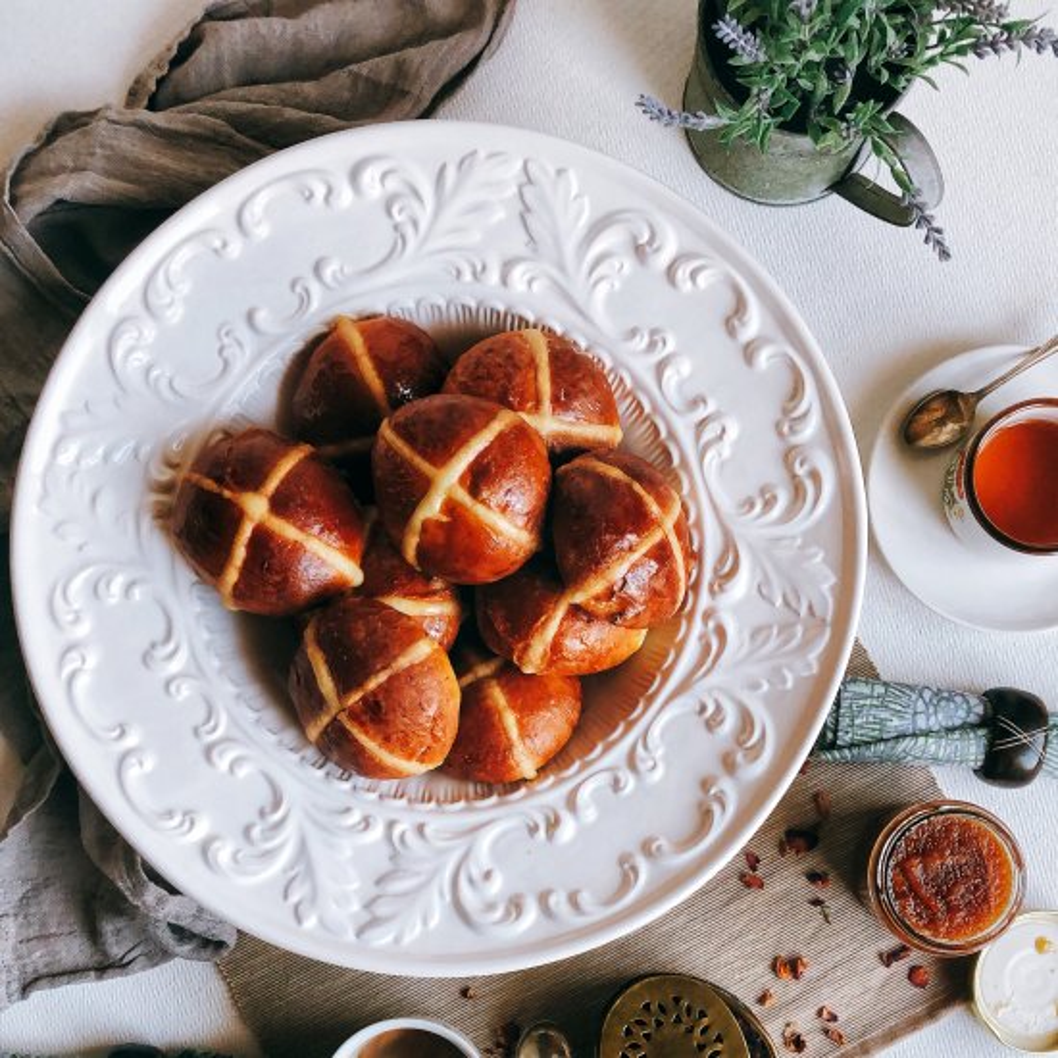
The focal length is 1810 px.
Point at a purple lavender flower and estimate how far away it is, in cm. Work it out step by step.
Position in the image: (678, 116)
Endpoints: (635, 104), (726, 124)
Size in the image = sqrt((726 - 635)^2 + (124 - 104)^2) = 93 px
Physical size: about 3.7 cm
Distance from the camera = focal length * physical size / size in the image = 1810 * 3.7 / 93 = 72.0 cm
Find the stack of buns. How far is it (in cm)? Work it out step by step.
Position in the image: (443, 543)
Endpoints: (201, 454), (654, 624)
Size in the image = sqrt((654 - 201)^2 + (624 - 454)^2) = 484 px
Physical size: about 19.5 cm
Distance from the camera = focal length * physical size / size in the image = 1810 * 19.5 / 484 = 72.9 cm
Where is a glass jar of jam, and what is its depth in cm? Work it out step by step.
Position in the image: (945, 878)
Endpoints: (874, 843), (1018, 908)
Size in the image = sqrt((1018 - 874)^2 + (908 - 843)^2) = 158 px
Physical size: about 7.5 cm
Distance from the camera = focal length * physical size / size in the image = 1810 * 7.5 / 158 = 85.9 cm
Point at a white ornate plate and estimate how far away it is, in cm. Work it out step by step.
Position in the image: (222, 670)
Endpoints: (227, 912), (649, 185)
Size in the image = sqrt((649 - 227)^2 + (912 - 185)^2) = 841 px
Physical size: about 34.8 cm
Distance from the camera = focal length * physical size / size in the image = 1810 * 34.8 / 841 = 74.9 cm
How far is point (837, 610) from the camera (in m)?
0.754
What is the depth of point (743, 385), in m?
0.759
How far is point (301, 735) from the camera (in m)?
0.754
